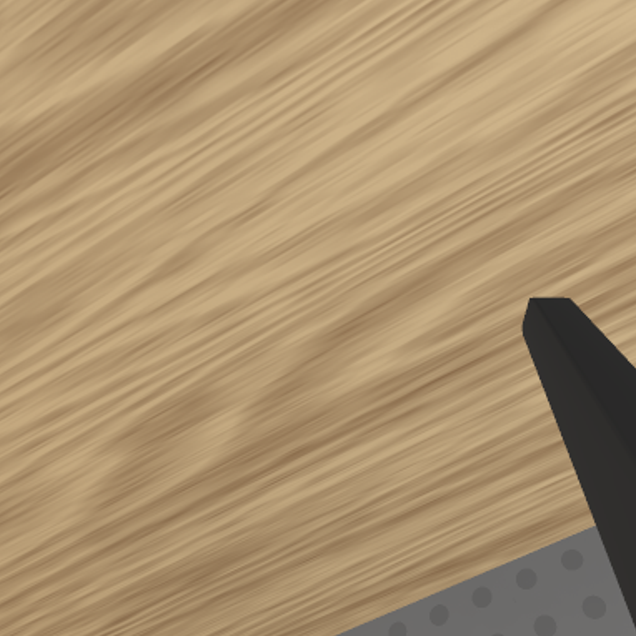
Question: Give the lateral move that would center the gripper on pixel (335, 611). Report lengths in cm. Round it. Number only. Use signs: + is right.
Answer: +5

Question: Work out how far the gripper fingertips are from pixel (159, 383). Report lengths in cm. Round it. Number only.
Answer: 23

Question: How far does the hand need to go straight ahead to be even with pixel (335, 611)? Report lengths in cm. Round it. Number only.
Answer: 14

